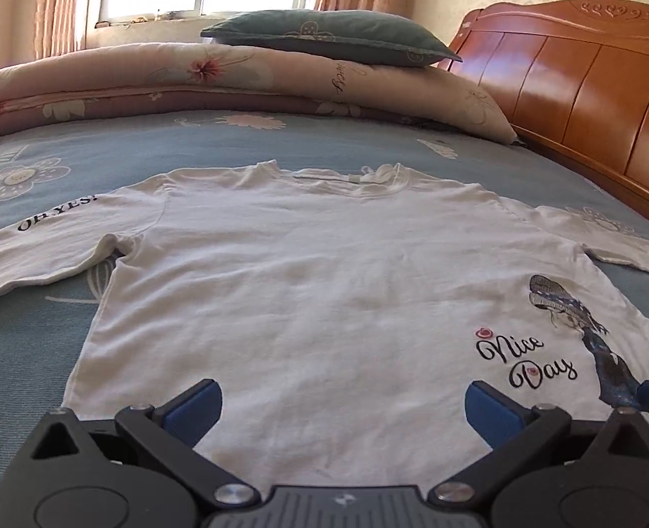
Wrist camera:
- Which one is less deep in the scene, the wooden headboard at 625,122 or the spot at pixel 99,178?
- the spot at pixel 99,178
- How far does the camera sit from the white long-sleeved shirt at 329,298?
- 24.2 cm
- Estimate how far from the lens the spot at pixel 212,22 is.
- 198.7 cm
- Which of the spot at pixel 511,3 and the spot at pixel 310,491 is the camera farther from?
- the spot at pixel 511,3
- What's the spatial distance between the white long-sleeved shirt at 329,298 and the wooden headboard at 625,122?
- 103.6 cm
- Could you check which is nearer to the camera, the spot at pixel 501,482 or the spot at pixel 502,55?
- the spot at pixel 501,482
- Measure how far the spot at pixel 212,22 and the spot at pixel 426,519 are from each other.
- 263.3 cm
- Estimate depth: the spot at pixel 426,519.
- 5.0 cm
